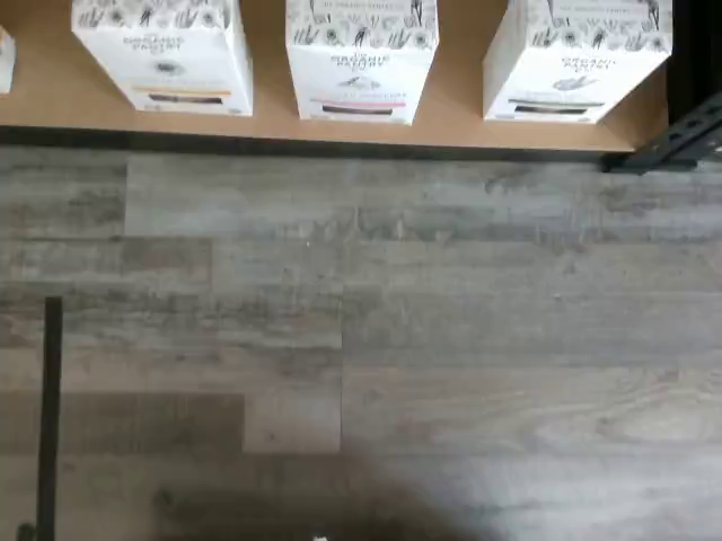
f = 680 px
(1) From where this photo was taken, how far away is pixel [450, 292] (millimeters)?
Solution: about 775 mm
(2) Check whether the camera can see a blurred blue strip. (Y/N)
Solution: N
